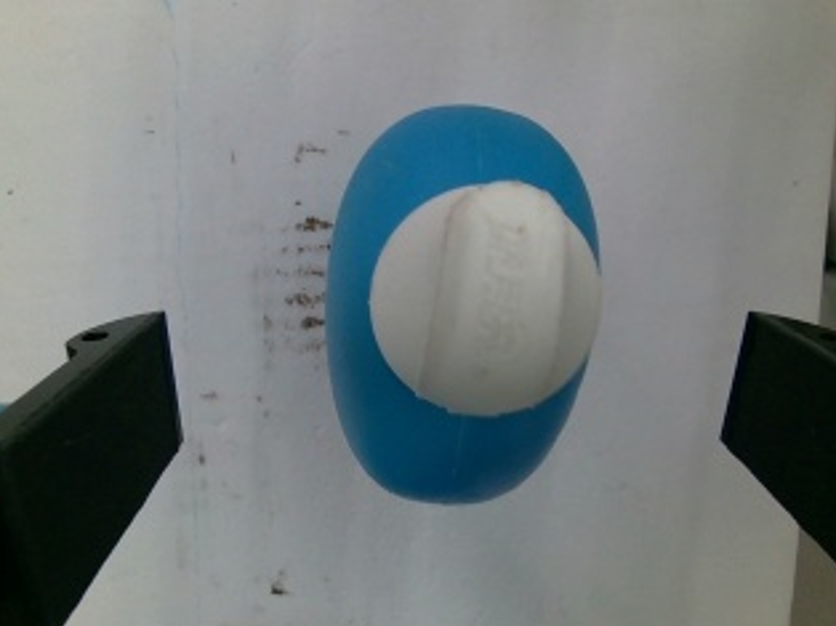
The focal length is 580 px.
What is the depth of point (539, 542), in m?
0.284
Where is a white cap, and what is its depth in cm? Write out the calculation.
Pixel: (483, 302)
Edge pixels: (371, 298), (600, 298)
Size in the image = 600 - 371 = 229 px
Real size ≈ 3.2 cm
Distance from the camera = focal length × real size / size in the image = 580 × 3.2 / 229 = 8.1 cm
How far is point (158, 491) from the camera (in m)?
0.280
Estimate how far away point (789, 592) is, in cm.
28.8
